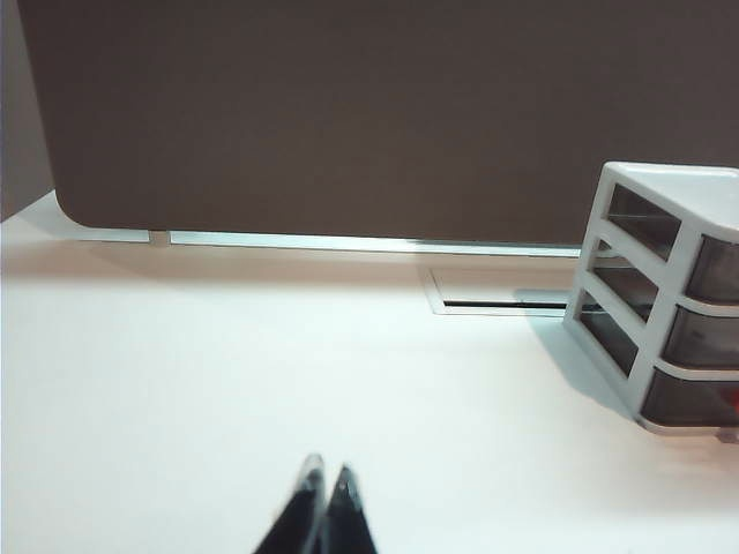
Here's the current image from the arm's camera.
Give the depth of pixel (178,344) relative to the camera. Measure in meters.
In camera coordinates, pixel (178,344) has a depth of 0.437m.
So how far away from us is pixel (221,486) in this picture? Measure in meters.
Pixel (221,486) sits 0.309m from the camera.
Between pixel (221,486) and pixel (348,311), what's the distance? Measure in meters.
In the real scene, pixel (221,486) and pixel (348,311) are separated by 0.228m, point to point.
Order pixel (326,456) and pixel (606,233) by distance to the camera: which is closest?
For pixel (326,456) versus pixel (606,233), closer to the camera is pixel (326,456).
how far away is pixel (348,311) from the camera in this shot
Measure in meters.
Along the camera's viewing axis, pixel (348,311) is 0.509m out.
Please tell me the depth of pixel (710,150) as seen from the camera. Measure in meters.
In this image, the depth of pixel (710,150) is roughly 0.590m.
how far away is pixel (161,331) from the camera in this shot
Measure in meters.
In camera coordinates, pixel (161,331) has a depth of 0.454m.
